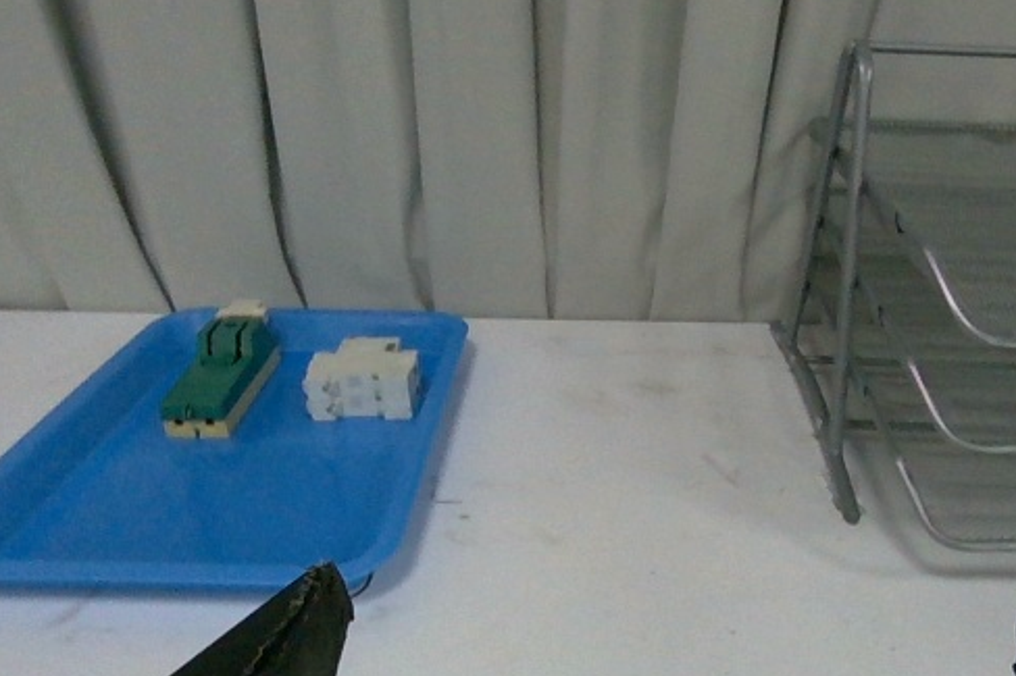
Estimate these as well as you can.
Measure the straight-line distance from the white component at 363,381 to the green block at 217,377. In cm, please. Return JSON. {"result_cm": 10.9}
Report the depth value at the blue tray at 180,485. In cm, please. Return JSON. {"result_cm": 54.3}
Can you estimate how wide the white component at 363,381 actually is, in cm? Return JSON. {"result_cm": 8.2}
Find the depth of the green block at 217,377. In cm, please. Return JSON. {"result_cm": 60.7}
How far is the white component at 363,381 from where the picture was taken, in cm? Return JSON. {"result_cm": 60.3}
